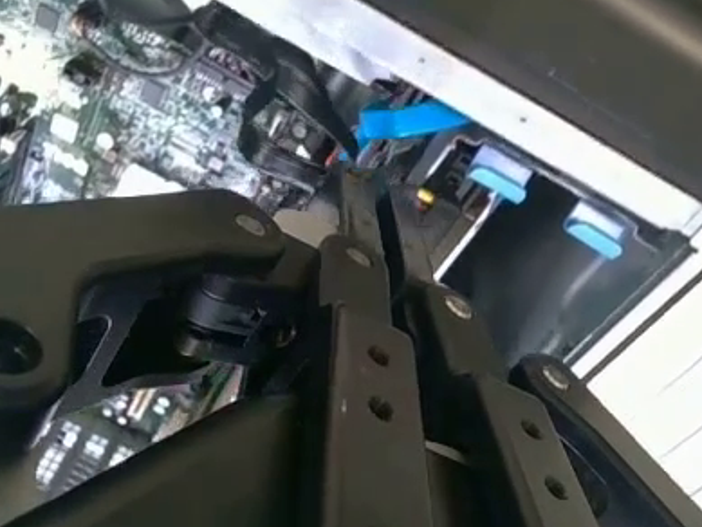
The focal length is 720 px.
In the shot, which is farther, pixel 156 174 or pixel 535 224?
pixel 156 174

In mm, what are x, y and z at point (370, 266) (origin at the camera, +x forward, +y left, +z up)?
(124, -3, 0)

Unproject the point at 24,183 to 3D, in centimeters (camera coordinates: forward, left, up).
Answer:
(39.2, 18.1, 4.5)

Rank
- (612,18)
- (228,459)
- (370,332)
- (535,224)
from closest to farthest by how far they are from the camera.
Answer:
(228,459) < (370,332) < (612,18) < (535,224)

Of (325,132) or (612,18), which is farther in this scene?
(325,132)

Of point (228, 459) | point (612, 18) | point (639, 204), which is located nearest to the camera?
point (228, 459)

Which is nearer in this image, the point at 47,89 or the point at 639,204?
the point at 639,204

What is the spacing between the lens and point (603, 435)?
0.11 meters

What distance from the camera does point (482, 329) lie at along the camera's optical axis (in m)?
0.13

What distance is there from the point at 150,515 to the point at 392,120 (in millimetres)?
134

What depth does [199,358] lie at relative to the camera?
10.8 centimetres

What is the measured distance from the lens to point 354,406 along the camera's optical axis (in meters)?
0.08

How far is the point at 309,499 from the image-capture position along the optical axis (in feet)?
0.24

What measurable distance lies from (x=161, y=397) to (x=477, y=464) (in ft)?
1.31

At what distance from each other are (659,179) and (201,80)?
23.3 cm

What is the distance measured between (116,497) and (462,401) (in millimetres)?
52

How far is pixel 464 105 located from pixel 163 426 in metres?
0.38

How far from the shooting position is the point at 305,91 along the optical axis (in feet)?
1.07

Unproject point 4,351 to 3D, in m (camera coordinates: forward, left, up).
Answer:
(0.074, 0.036, -0.009)

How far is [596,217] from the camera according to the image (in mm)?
195

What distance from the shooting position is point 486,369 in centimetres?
11.3

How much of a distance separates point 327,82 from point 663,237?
179 mm

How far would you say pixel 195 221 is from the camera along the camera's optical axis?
0.11 meters
